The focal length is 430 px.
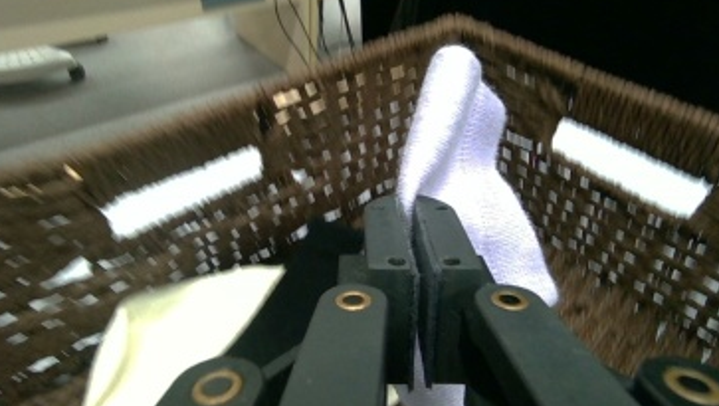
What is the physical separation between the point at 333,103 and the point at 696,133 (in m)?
0.176

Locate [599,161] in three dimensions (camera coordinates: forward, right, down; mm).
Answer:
(237, 133, -23)

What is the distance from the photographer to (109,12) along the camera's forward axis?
1.130 meters

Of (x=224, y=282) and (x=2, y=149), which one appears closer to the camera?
(x=224, y=282)

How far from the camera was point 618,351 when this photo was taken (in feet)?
0.763

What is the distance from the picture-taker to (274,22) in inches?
64.06

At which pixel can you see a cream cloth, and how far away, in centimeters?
(167, 349), 19.5 centimeters

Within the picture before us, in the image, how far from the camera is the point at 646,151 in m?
0.217

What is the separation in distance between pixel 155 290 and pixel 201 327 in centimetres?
3.0

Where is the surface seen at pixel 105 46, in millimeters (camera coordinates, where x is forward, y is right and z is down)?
(1774, -1048, -647)

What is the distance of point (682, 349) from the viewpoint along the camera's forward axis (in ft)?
0.765

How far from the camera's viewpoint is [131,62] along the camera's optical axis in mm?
1687

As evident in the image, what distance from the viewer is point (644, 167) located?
0.221m

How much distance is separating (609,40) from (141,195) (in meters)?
1.204

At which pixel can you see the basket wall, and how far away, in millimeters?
[187,169], 195 millimeters

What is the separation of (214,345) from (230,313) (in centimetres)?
1.7

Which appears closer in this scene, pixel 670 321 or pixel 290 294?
pixel 290 294

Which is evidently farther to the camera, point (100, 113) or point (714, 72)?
point (100, 113)

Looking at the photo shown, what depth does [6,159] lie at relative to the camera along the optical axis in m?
1.219
